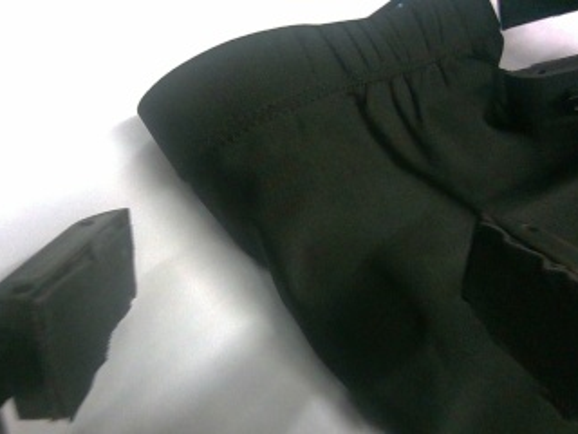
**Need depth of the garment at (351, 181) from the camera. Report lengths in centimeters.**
approximately 15.3 cm

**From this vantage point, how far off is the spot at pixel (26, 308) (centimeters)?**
approximately 5.9 cm

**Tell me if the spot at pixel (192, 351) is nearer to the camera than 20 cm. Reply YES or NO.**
YES

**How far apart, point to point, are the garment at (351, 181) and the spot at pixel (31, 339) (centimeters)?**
approximately 11.9 cm

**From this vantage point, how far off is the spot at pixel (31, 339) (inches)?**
approximately 2.3 in

